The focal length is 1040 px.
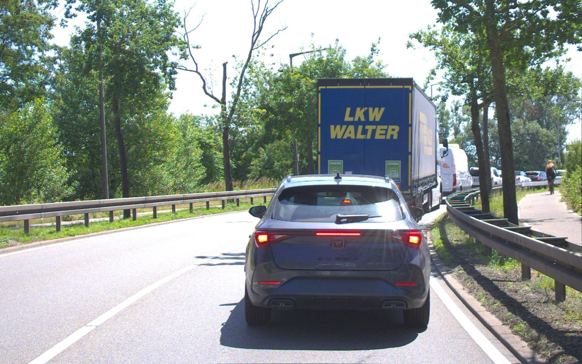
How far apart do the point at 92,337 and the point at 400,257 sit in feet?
9.31

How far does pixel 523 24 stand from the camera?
743 inches

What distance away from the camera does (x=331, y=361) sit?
27.0 feet

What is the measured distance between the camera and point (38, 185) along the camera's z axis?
145 ft

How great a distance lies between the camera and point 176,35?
33.0 m

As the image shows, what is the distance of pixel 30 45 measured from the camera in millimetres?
56772

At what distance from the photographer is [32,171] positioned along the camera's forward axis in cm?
4080

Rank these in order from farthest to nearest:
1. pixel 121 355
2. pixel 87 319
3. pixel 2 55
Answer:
pixel 2 55
pixel 87 319
pixel 121 355

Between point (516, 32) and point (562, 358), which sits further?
point (516, 32)

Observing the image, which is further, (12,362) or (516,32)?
(516,32)

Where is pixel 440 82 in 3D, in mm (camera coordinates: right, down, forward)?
(4276, -2682, 29357)

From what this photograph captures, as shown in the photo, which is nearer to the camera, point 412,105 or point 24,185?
point 412,105

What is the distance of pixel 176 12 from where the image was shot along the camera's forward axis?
32.0 metres

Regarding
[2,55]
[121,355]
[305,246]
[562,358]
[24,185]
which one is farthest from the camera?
[2,55]

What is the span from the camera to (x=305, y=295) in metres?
8.76

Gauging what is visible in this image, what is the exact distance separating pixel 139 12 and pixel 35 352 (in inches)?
906

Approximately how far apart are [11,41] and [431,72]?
115 feet

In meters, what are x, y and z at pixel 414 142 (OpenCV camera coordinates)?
(3.33, -0.94, 27.56)

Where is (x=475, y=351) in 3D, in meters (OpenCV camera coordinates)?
(1.57, 1.45, 8.77)

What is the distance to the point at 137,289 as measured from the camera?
42.7 ft

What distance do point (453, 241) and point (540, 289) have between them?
27.4ft

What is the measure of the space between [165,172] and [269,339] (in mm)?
39365

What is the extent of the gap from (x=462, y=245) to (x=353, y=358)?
10.7 metres
